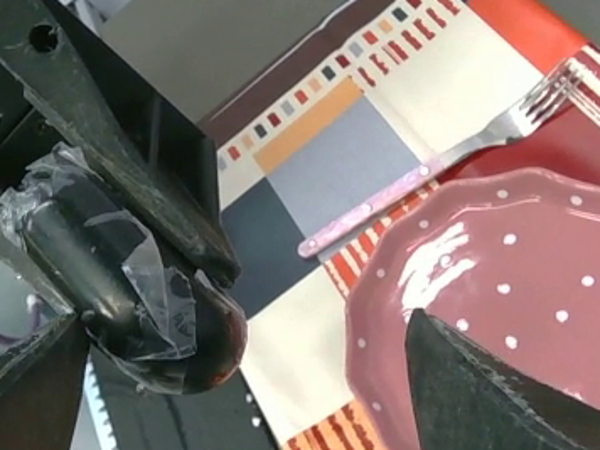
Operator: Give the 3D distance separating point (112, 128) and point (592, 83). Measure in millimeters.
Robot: 349
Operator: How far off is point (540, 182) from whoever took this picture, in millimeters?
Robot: 405
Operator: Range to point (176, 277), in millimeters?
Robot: 139
